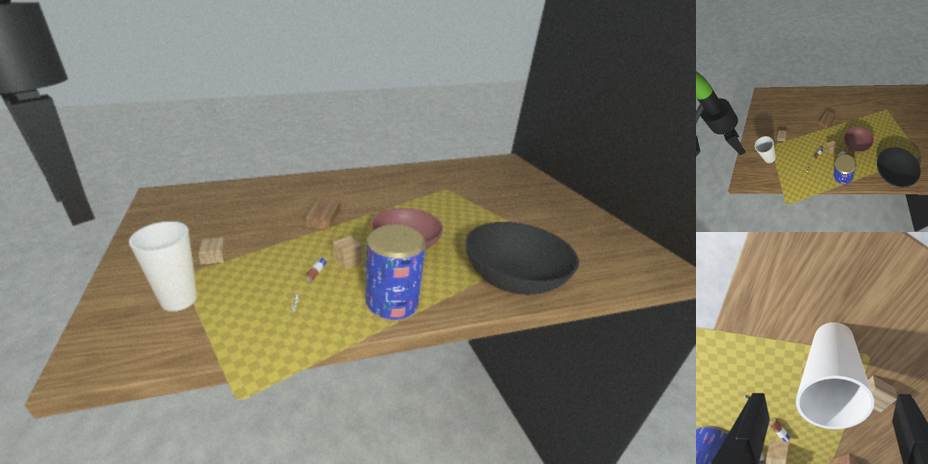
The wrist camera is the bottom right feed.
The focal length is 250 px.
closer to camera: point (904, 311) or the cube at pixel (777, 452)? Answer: point (904, 311)
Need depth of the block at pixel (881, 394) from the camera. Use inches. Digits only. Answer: 13.0
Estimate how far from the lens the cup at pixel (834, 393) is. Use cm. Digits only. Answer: 27.4
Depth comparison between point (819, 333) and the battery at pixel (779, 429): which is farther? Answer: battery at pixel (779, 429)
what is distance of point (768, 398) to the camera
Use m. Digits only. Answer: 0.385
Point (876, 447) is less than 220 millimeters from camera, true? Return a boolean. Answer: false
